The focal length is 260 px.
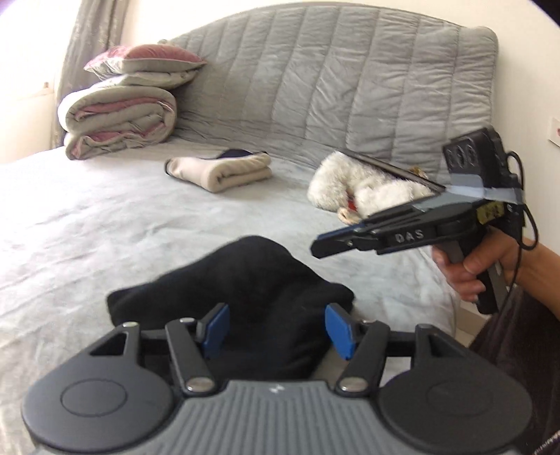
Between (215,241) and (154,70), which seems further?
(154,70)

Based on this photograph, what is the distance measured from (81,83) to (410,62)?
241.5 centimetres

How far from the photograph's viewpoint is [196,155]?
77.6 centimetres

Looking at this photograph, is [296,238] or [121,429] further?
[296,238]

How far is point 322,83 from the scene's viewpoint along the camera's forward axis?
701 mm

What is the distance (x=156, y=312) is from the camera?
191 mm

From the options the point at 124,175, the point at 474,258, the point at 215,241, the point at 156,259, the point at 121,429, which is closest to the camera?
the point at 121,429

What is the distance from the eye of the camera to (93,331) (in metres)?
0.186

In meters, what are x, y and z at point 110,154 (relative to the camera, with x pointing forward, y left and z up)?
(0.785, 0.612, 0.340)

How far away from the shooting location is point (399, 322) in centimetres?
25.3

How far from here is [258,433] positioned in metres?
0.042

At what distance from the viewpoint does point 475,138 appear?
6.15 inches

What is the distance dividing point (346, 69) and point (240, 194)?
541 mm

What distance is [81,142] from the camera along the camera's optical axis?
0.724 m

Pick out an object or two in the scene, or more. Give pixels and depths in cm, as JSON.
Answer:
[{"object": "headboard", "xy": [333, 88], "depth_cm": 68.4}, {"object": "plush toy", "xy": [368, 189], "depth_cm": 51.3}, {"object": "folded towel", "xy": [224, 172], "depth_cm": 52.6}, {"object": "quilt", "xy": [119, 119], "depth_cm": 81.2}, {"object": "bed", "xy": [88, 224], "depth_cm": 35.3}, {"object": "garment", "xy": [238, 280], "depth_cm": 22.9}]

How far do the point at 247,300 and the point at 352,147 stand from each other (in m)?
0.622

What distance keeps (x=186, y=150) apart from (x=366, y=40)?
72.2 centimetres

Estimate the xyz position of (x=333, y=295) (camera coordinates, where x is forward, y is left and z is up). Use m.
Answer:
(0.220, -0.050, -0.042)
